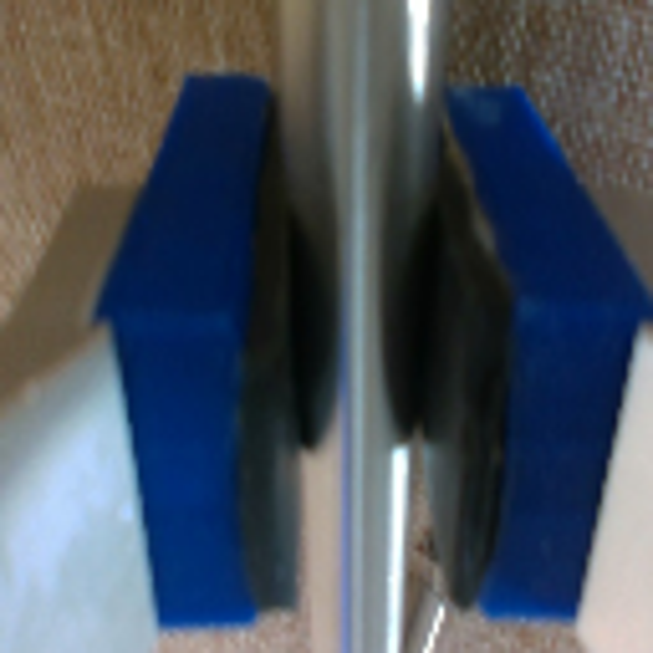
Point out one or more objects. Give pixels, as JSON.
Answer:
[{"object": "bottom drawer handle", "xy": [374, 329]}]

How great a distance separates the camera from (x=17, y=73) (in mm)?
223

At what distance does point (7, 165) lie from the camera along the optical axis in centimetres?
23.4

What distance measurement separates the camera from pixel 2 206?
23.9 centimetres

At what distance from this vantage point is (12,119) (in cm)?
22.8

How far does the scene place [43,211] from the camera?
233mm
